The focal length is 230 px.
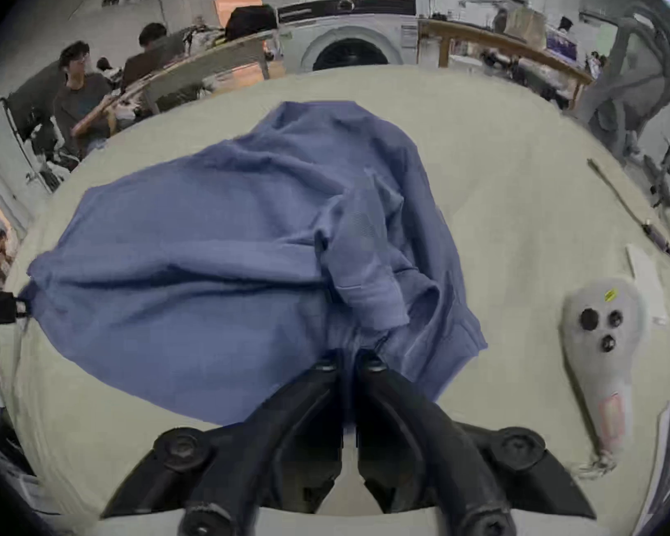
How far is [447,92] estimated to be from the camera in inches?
13.44

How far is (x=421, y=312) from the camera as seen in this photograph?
4.49 inches

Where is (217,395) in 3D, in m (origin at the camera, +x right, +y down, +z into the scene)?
(-0.067, 0.073, 0.110)

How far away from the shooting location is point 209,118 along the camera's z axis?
388mm

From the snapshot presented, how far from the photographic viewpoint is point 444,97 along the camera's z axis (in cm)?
32.0

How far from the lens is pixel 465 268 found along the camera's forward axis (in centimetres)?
13.9

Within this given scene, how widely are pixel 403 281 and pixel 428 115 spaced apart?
0.287 meters

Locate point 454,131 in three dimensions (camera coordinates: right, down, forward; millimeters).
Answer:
(151, -172, 237)

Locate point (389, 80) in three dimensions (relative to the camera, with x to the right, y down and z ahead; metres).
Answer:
(0.116, -0.415, 0.398)

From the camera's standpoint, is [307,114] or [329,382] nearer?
[329,382]

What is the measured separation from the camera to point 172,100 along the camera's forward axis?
102.7 cm

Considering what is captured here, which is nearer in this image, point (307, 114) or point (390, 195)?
point (390, 195)

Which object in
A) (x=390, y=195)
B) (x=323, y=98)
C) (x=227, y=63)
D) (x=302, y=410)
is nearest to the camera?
(x=302, y=410)

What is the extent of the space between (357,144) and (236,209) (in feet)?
0.376

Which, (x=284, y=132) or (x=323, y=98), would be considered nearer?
(x=284, y=132)

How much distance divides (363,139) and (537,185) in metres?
0.192

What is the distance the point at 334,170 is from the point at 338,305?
0.099 m

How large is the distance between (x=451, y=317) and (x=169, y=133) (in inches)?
24.59

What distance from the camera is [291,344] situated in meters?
0.120

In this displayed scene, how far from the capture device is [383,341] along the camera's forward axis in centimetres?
11.1

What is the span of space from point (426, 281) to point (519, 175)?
192mm

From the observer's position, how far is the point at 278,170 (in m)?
0.173

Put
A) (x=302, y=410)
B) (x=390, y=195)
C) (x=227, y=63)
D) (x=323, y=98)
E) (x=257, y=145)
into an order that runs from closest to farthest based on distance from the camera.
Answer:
(x=302, y=410), (x=390, y=195), (x=257, y=145), (x=323, y=98), (x=227, y=63)
